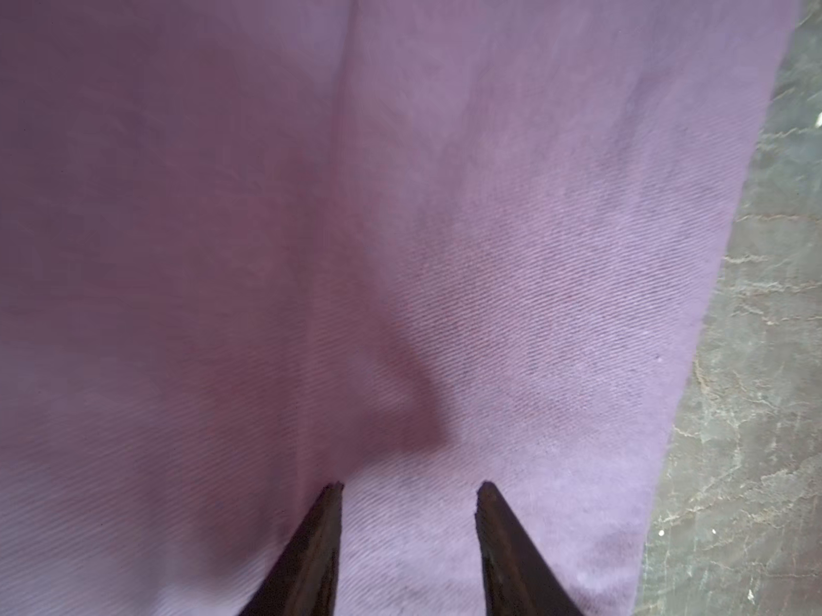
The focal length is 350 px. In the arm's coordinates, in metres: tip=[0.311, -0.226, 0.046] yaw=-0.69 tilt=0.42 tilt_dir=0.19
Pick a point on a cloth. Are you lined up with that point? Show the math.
Cloth: at (307, 242)
Where the gripper would land: (397, 470)
Offset right in the image: about -0.024 m
Offset up in the image: about 0.067 m
Image right, in the arm's axes = (cos(yaw), sin(yaw)) = (cos(-0.69), sin(-0.69)) = (0.771, -0.637)
Image up, in the arm's axes = (-sin(yaw), cos(yaw)) = (0.637, 0.771)
Move = offset right * image right + offset up * image up = -0.024 * (0.771, -0.637) + 0.067 * (0.637, 0.771) = (0.024, 0.067) m
Target = tip + move = (0.311, -0.226) + (0.024, 0.067) = (0.335, -0.159) m
Length of the move = sqrt(0.024^2 + 0.067^2) = 0.071 m
Lined up (within 0.02 m)? 0.071 >= 0.02, so no
